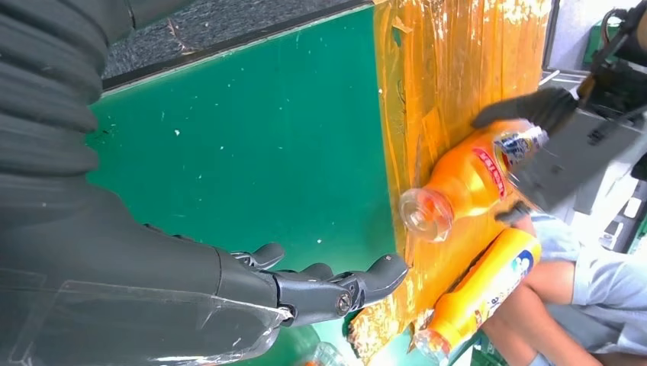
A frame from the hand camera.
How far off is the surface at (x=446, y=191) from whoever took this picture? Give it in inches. About 14.0 in
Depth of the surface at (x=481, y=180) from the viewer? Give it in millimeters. About 350 mm
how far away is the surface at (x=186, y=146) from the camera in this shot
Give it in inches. About 8.6 in
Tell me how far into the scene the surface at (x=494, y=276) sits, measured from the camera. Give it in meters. About 0.553 m
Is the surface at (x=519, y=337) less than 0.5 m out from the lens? Nope
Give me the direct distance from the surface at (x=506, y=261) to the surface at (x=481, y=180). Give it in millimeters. About 297 mm
